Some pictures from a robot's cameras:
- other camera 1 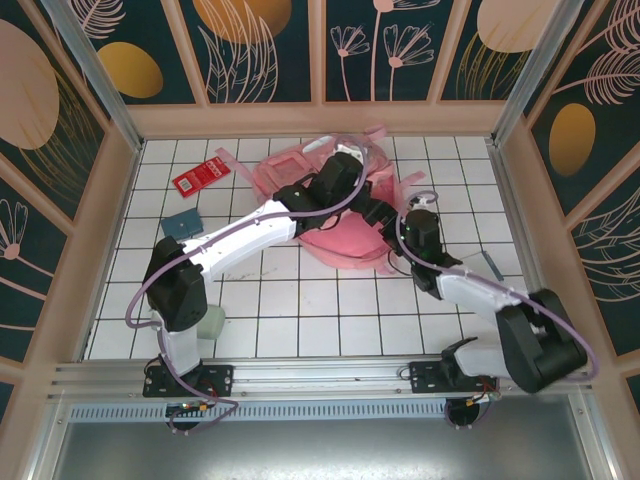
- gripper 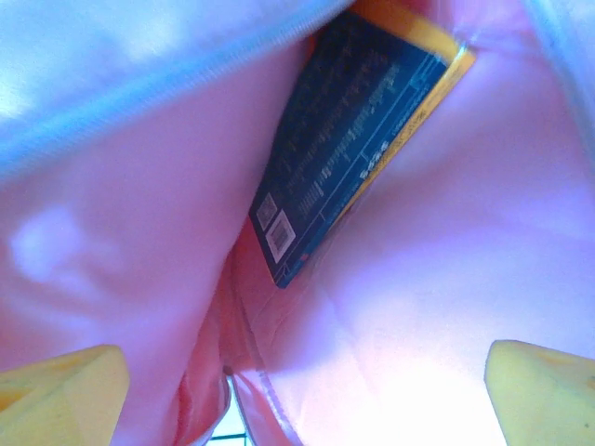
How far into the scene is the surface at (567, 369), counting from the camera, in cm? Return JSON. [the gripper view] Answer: {"result_cm": 7.4}
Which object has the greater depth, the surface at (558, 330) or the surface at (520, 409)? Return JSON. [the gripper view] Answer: {"result": "surface at (558, 330)"}
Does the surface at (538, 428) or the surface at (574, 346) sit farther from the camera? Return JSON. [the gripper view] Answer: {"result": "surface at (574, 346)"}
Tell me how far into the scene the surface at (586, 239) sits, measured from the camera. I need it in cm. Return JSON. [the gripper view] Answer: {"result_cm": 16.2}
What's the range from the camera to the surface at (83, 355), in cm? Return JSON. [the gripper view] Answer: {"result_cm": 8.4}
